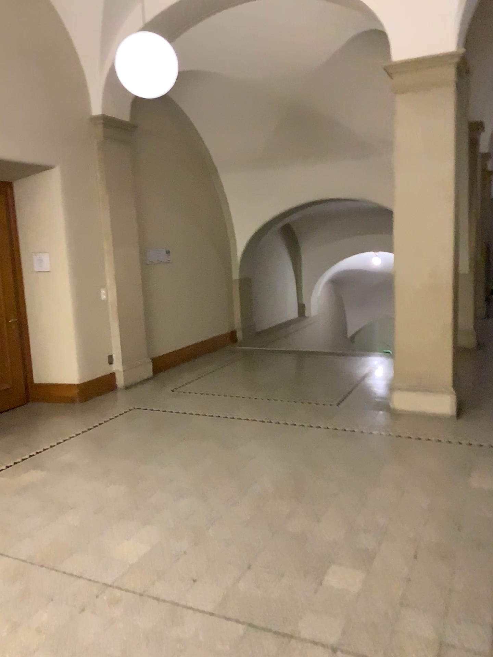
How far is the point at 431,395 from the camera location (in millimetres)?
4945

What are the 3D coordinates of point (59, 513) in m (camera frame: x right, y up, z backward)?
(-1.22, -1.26, -3.57)

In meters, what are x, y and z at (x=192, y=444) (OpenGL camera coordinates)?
(-0.46, -1.06, -4.72)

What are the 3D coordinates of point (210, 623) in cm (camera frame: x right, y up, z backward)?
(-16, -138, -247)

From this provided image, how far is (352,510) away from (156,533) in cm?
122

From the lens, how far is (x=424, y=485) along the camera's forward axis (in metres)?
3.73

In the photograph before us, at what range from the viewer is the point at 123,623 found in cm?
250

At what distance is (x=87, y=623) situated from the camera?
2510mm

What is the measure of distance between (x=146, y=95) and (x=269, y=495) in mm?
3243

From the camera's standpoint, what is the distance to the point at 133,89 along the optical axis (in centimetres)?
436

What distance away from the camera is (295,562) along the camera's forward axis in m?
2.92

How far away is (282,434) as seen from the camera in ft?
16.0

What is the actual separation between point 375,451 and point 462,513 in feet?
3.50

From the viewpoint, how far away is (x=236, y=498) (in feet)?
12.1

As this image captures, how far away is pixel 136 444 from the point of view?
15.6 ft

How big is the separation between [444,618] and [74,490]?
2572 mm
